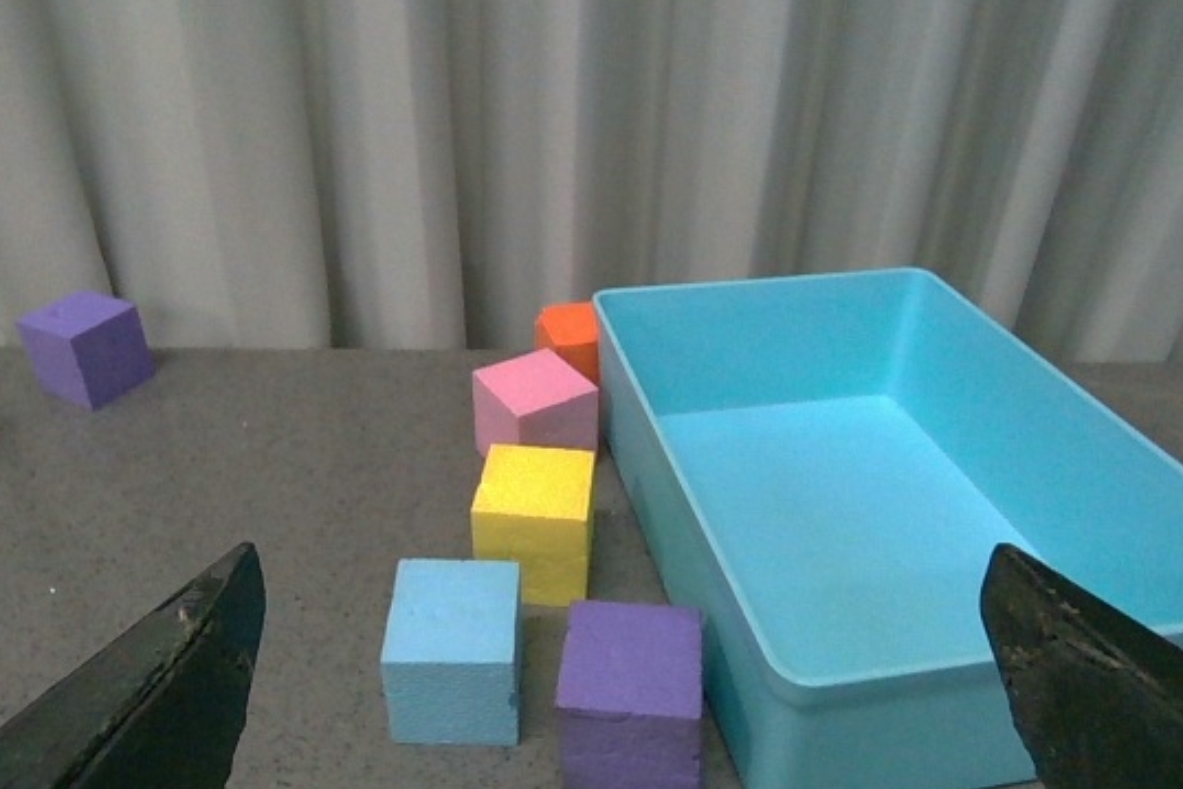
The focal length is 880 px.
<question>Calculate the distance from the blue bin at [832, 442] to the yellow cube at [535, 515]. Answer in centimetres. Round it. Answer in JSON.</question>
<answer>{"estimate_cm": 25}</answer>
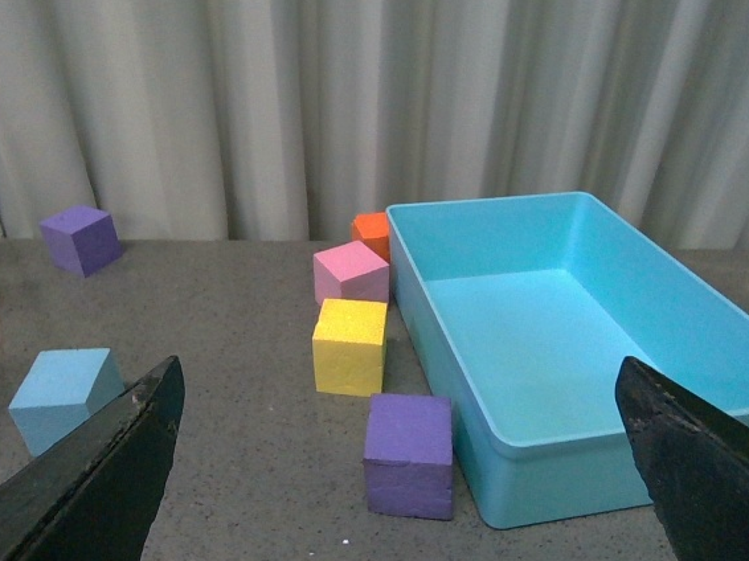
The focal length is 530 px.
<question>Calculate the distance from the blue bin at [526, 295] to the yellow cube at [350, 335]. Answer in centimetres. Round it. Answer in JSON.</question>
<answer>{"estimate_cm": 25}</answer>
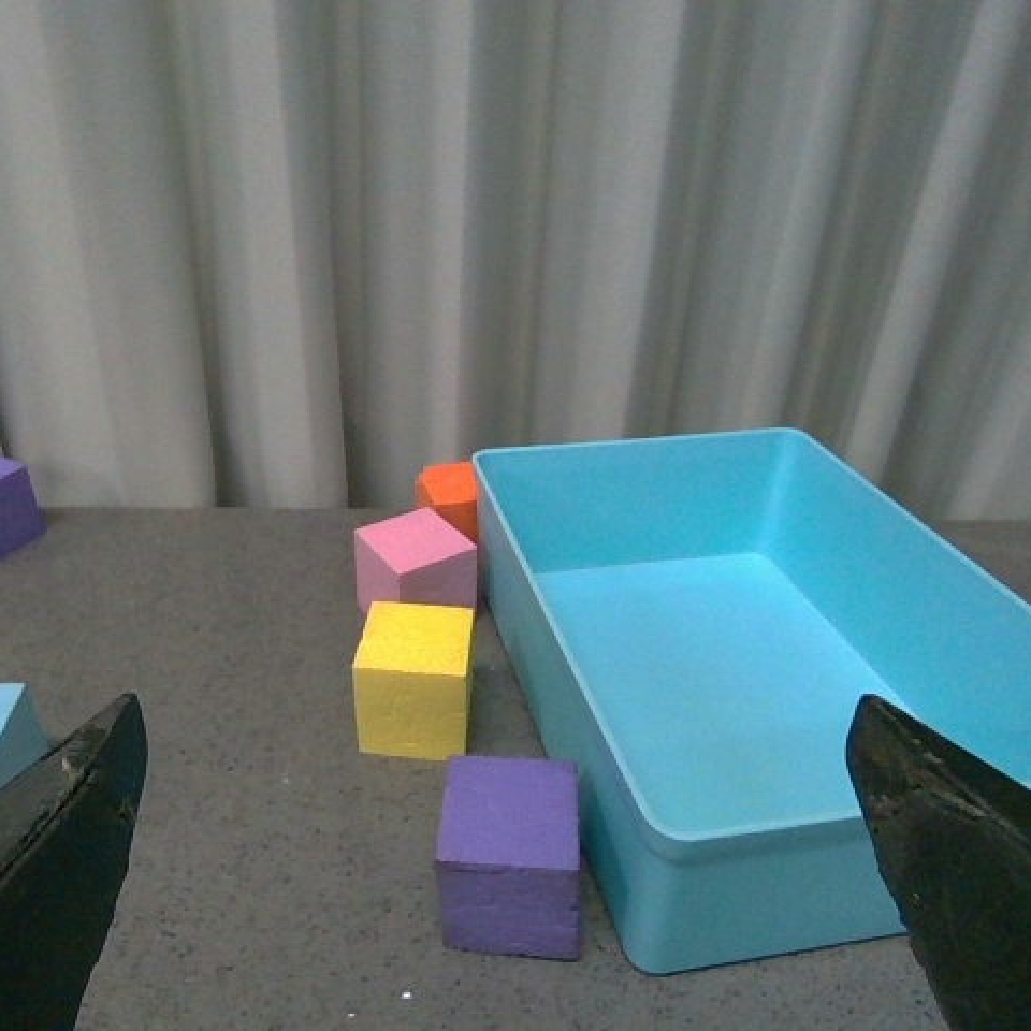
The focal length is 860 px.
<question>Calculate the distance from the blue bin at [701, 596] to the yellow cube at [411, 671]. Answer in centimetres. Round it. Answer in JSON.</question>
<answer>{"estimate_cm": 26}</answer>
